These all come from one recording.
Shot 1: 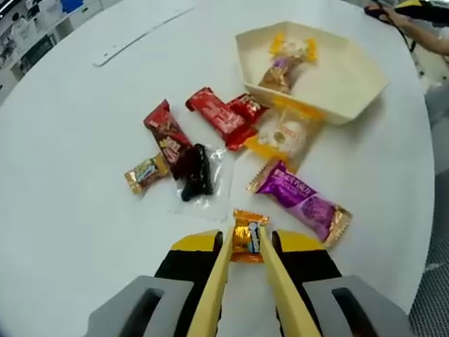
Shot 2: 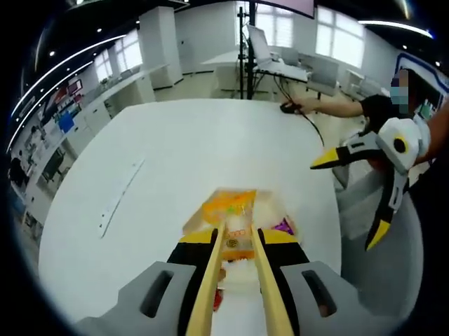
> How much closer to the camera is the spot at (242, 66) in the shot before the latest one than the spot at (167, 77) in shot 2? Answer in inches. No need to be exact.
116 inches.
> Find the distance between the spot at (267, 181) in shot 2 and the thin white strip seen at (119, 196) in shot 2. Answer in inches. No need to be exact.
17 inches.
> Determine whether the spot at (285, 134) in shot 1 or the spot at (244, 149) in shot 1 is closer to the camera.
The spot at (285, 134) in shot 1.
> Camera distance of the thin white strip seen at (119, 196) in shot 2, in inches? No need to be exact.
13 inches.
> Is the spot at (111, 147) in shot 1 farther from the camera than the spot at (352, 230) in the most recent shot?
No.
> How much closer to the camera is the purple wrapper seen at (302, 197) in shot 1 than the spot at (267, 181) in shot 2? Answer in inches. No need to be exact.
8 inches.
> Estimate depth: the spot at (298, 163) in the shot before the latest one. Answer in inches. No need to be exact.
7 inches.
